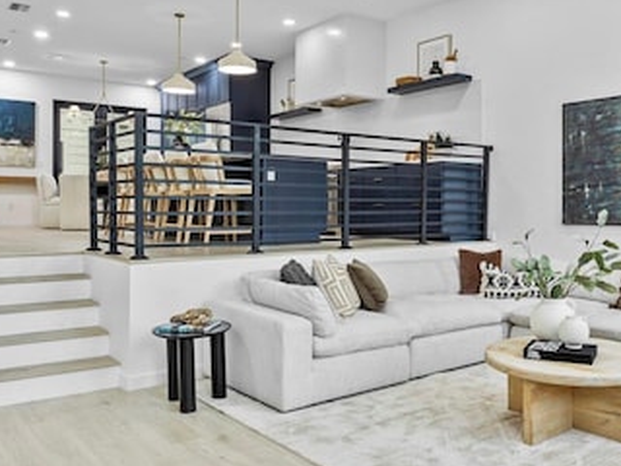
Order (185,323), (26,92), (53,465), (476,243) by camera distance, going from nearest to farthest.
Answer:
(53,465) → (185,323) → (476,243) → (26,92)

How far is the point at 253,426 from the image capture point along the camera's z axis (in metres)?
3.54

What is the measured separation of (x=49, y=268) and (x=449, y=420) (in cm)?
342

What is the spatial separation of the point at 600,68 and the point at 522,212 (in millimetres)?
1520

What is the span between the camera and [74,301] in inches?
198

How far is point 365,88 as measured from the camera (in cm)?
748

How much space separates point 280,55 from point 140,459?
719cm

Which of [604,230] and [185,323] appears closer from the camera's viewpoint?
[185,323]

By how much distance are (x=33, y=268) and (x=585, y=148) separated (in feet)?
15.5

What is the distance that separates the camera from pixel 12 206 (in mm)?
10768

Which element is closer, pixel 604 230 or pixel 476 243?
pixel 604 230

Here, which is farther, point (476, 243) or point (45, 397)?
point (476, 243)

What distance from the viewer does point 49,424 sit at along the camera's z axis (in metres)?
3.72

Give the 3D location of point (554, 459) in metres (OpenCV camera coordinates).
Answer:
(1.19, 1.10, 2.94)

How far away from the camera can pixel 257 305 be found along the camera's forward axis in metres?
4.31

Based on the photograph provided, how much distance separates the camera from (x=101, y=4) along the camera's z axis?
24.0ft

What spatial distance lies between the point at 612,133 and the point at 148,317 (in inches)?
158

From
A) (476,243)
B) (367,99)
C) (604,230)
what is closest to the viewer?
(604,230)

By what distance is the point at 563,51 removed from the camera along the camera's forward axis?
5494mm

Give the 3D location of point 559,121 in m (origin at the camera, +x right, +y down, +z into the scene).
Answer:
(2.34, -1.05, 5.57)

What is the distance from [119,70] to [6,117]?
6.26 feet

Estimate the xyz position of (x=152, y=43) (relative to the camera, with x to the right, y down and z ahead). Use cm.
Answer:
(-220, -269, 899)

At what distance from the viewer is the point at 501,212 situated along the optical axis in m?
6.17
